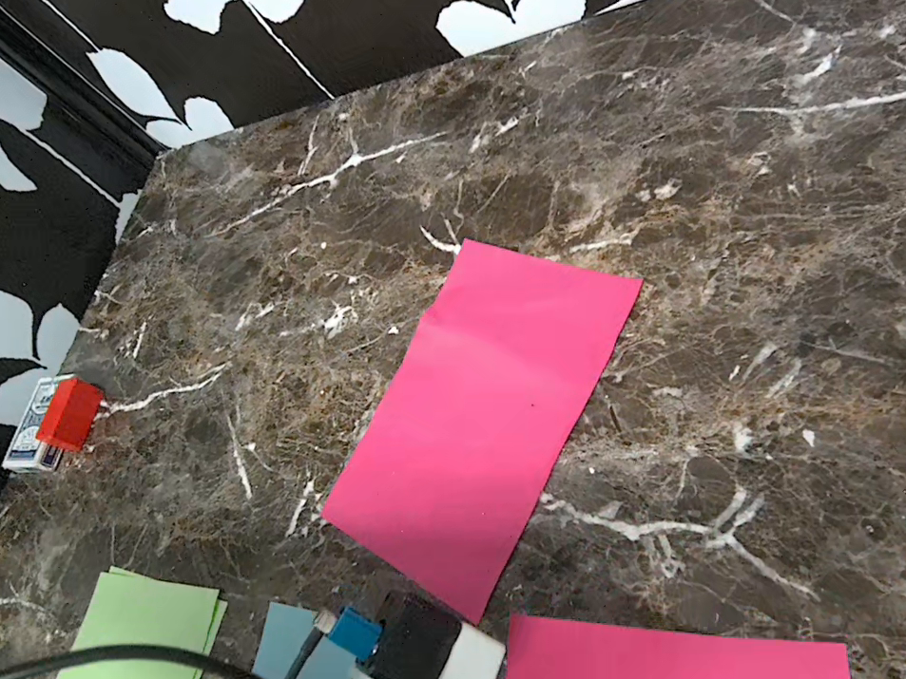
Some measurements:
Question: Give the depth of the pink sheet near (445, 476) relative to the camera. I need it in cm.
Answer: Estimated at 40 cm.

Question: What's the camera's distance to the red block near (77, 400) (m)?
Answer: That's 0.60 m.

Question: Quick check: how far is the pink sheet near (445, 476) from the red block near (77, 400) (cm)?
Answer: Somewhere around 42 cm.

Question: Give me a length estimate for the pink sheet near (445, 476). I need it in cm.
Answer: I'd guess 21 cm.

